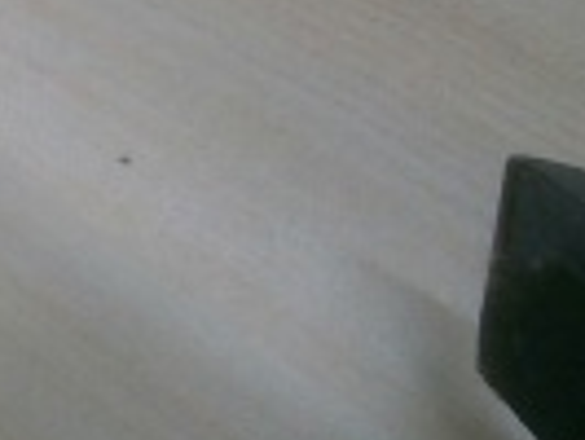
Prompt: Is it the case that point (120,437) lies farther from the camera than point (459,68)? (Y/N)
Response: N

Prompt: what is distance of point (169,222) to the camera
(in cm) Tell me briefly.
Response: Estimated at 13.1 centimeters.

Prompt: From the camera, how far is point (411,204), in cm? Tell me briefly.
Response: The camera is 13.5 centimeters from point (411,204).

Prompt: What is the direct line distance between point (459,68) and point (411,204), in cm? Tell me briefly.
Response: They're about 2.2 centimeters apart.

Prompt: Range to point (512,248), in cm? Tell me briefly.
Response: Roughly 9.9 centimeters from the viewpoint.

Prompt: Tell me how far into the scene point (446,253) sits, measured from the camera. (in cm) Tell me briefly.
Response: 13.3 centimeters.

Prompt: What is the depth value of point (81,33), in cm? Tell me briefly.
Response: It's about 14.0 centimeters away.

Prompt: I need the actual distance from point (446,253) to point (169,222), not the on-screen one. (in cm) Tell me briefly.
Response: Straight line: 3.6 centimeters.

